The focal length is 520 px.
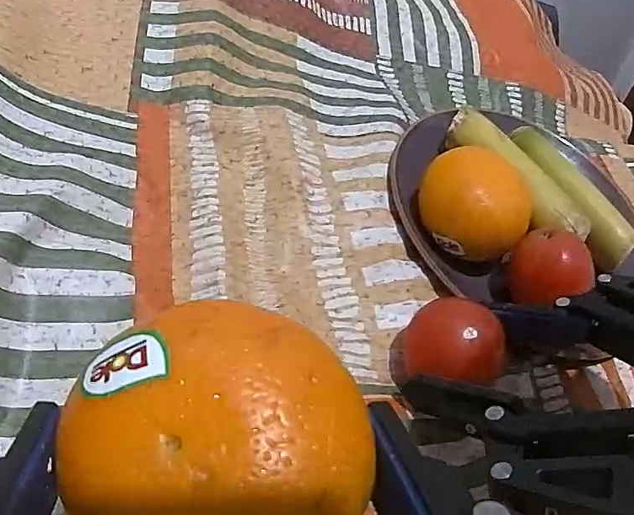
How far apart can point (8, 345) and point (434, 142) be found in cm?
27.3

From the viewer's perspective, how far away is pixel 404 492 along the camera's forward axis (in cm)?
8.6

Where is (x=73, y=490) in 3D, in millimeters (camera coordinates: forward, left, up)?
(83, 44, -45)

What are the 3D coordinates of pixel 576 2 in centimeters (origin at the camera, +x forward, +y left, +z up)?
(156.1, -99.1, 91.6)

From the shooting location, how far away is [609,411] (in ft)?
0.487

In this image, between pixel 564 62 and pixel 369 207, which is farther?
pixel 564 62

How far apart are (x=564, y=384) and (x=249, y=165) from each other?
208 millimetres

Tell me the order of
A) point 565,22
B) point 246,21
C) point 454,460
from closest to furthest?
point 454,460 → point 246,21 → point 565,22

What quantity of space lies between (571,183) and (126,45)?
298 mm

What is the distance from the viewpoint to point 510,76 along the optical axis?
0.456 m

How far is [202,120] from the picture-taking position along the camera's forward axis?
11.58 inches

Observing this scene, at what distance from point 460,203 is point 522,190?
0.134ft

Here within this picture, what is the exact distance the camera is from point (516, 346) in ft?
0.807

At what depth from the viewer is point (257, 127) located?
296 millimetres

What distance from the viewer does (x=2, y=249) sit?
0.186 meters

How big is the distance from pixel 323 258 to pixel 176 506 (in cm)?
18.7

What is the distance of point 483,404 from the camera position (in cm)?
18.1

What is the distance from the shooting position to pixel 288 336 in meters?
0.102

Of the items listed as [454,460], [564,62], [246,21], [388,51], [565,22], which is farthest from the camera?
[565,22]

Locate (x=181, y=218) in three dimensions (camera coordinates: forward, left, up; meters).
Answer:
(0.252, 0.067, 0.020)

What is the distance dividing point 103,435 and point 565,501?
0.125m

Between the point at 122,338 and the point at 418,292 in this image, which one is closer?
the point at 122,338

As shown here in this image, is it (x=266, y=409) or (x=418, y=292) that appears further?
(x=418, y=292)
